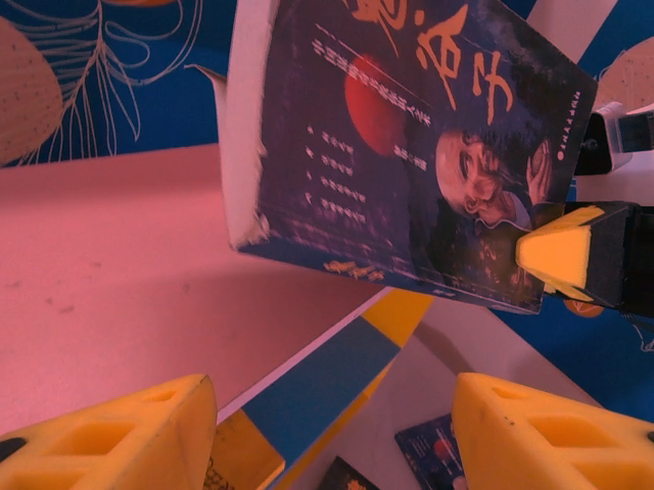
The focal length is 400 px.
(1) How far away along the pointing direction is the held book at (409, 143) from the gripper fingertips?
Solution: 92mm
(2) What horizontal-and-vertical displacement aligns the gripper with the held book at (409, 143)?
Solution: right 30mm, up 39mm
